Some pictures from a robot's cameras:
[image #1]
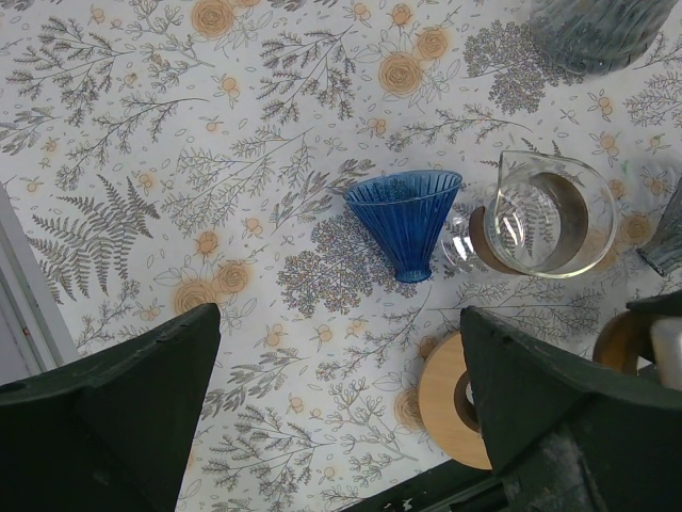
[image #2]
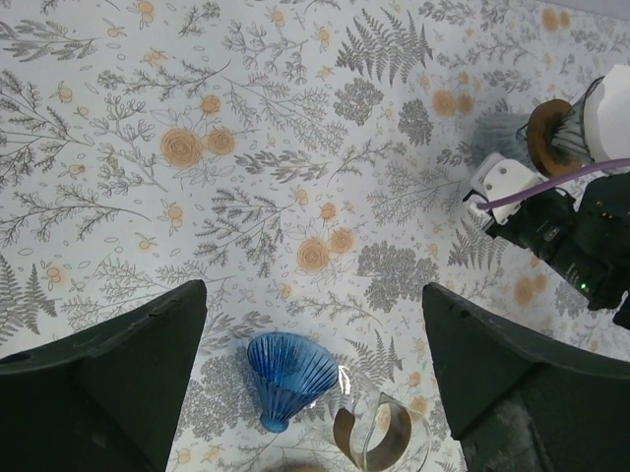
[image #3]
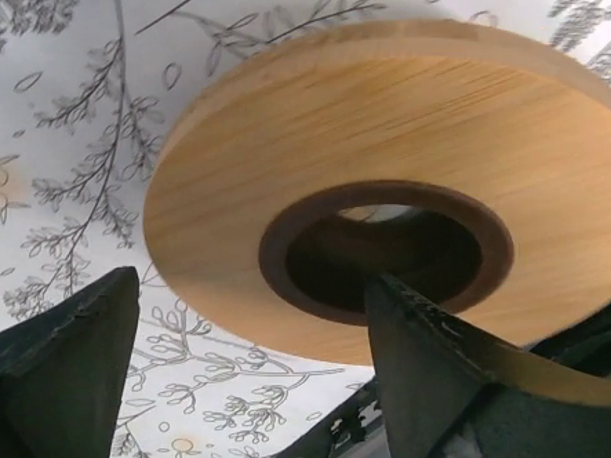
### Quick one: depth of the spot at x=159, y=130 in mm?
146

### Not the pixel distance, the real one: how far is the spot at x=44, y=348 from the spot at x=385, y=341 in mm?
75

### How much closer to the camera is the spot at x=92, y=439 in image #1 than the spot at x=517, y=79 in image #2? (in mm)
522

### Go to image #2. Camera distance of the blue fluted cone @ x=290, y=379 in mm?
419

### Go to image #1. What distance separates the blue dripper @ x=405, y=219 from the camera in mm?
308

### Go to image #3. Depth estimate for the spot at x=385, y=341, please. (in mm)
128

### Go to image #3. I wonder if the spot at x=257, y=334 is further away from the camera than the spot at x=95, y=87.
Yes.

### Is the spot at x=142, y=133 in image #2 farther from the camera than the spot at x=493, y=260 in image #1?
Yes.

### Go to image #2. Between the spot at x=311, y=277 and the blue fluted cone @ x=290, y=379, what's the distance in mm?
114

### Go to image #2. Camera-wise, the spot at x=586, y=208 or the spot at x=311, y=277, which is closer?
spot at x=586, y=208

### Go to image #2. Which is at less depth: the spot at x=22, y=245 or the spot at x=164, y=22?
spot at x=22, y=245

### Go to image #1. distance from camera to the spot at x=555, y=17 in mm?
365

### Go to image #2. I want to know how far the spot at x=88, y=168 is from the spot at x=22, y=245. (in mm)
86

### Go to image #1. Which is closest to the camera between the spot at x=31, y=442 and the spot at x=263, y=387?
spot at x=31, y=442

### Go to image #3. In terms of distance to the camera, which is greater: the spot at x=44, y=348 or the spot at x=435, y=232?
spot at x=435, y=232

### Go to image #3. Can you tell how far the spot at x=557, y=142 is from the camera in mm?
108

